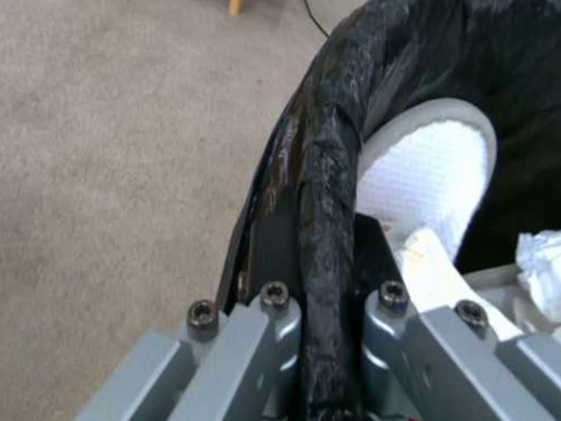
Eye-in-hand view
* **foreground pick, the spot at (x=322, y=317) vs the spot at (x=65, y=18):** the spot at (x=322, y=317)
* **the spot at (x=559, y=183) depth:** 19.8 centimetres
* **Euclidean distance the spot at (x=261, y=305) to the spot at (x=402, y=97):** 10.6 centimetres
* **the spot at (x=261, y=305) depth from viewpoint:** 9.2 centimetres
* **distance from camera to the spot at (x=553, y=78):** 16.9 centimetres
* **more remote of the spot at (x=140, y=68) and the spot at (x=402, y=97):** the spot at (x=140, y=68)
